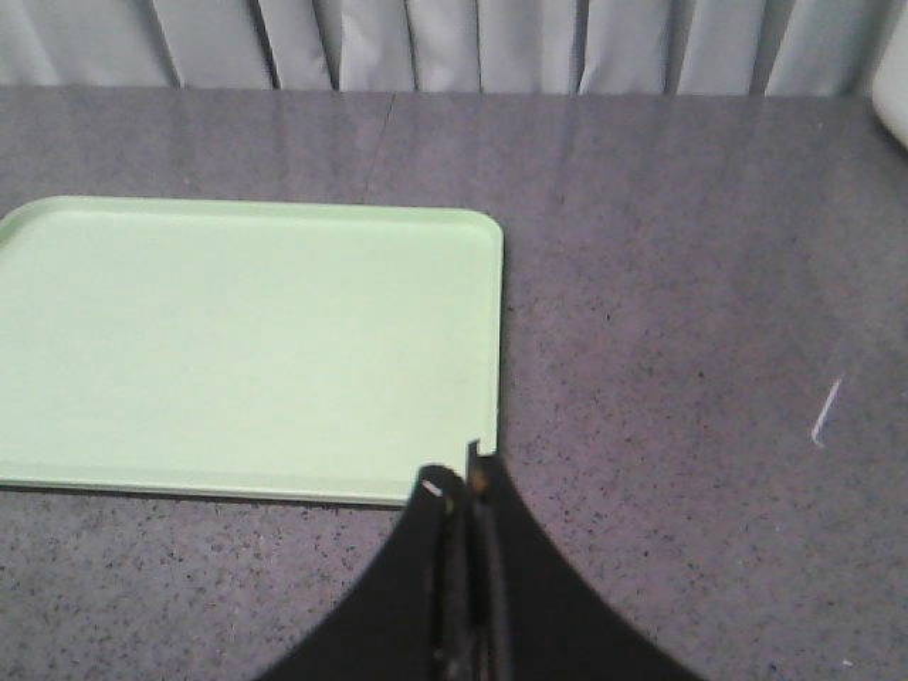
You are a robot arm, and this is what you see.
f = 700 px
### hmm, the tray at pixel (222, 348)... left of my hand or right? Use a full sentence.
The side of the gripper that the tray at pixel (222, 348) is on is the left.

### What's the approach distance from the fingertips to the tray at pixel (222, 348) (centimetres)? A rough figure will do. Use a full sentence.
The approach-axis offset between the TCP and the tray at pixel (222, 348) is 30 cm.

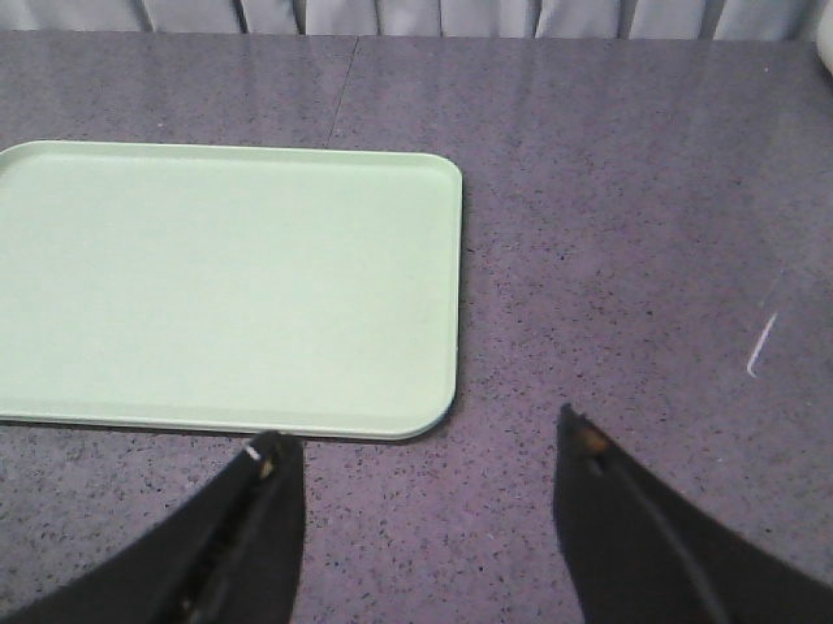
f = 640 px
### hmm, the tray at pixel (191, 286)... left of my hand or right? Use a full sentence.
The side of the gripper that the tray at pixel (191, 286) is on is the left.

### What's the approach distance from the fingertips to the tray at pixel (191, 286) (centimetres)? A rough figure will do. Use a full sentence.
The approach-axis offset between the TCP and the tray at pixel (191, 286) is 29 cm.

